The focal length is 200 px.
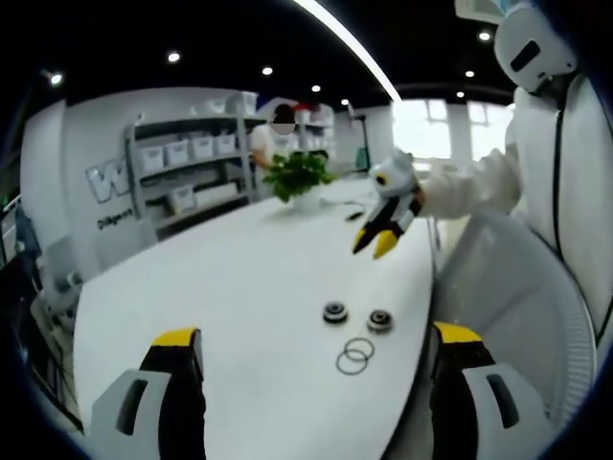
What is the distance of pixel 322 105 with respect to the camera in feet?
13.410

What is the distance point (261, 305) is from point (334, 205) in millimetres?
777

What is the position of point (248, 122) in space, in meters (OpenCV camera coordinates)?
(-0.927, -1.631, 2.531)

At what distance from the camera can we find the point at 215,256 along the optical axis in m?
0.630

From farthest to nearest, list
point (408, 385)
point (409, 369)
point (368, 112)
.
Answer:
point (368, 112) → point (409, 369) → point (408, 385)

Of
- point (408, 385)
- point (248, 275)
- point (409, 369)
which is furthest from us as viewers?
point (248, 275)

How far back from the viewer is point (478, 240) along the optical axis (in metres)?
0.265

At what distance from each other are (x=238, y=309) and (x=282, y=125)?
5.953 ft

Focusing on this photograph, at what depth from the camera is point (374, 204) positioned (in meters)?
1.008

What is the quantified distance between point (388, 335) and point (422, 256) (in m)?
0.281

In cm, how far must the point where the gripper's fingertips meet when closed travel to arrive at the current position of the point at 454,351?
8.0

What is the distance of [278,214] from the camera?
104.3 cm

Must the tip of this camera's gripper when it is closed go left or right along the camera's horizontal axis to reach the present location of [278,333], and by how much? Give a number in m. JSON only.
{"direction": "left", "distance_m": 0.060}

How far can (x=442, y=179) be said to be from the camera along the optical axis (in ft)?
1.092

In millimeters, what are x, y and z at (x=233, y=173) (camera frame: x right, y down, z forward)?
(-1246, -955, 2936)

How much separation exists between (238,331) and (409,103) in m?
5.752

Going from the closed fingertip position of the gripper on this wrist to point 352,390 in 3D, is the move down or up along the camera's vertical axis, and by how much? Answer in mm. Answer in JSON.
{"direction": "down", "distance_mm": 134}

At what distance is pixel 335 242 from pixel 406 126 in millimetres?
5135

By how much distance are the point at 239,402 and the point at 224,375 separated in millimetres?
54

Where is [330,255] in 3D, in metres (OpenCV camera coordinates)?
(0.050, 0.056, 0.550)

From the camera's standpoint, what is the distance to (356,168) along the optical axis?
7.092 feet

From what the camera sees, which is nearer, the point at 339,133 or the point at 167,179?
the point at 167,179

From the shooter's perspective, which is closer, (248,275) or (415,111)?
(248,275)

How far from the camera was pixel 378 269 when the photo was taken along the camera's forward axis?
448mm

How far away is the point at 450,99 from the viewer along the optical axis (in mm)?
3333

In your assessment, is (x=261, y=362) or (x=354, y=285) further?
(x=354, y=285)

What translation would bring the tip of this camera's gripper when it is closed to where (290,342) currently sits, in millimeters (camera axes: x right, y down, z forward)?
(-38, 110, 170)
